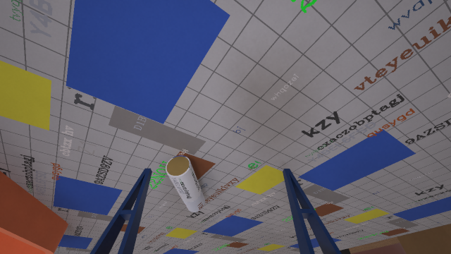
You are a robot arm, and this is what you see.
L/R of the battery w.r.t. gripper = left
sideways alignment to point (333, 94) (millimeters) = right 66
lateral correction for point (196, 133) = left
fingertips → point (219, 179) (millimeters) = 47
